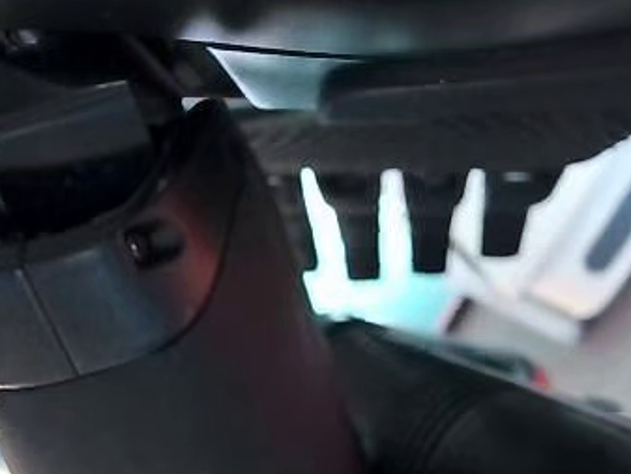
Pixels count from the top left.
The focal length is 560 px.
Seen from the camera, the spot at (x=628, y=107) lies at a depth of 6.0cm.
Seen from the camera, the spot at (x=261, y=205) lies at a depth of 6.8cm.
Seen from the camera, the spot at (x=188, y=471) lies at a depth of 6.1cm.
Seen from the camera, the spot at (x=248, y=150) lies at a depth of 6.9cm.
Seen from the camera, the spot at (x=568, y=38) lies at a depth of 5.5cm.
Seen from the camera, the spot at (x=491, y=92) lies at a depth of 5.8cm.
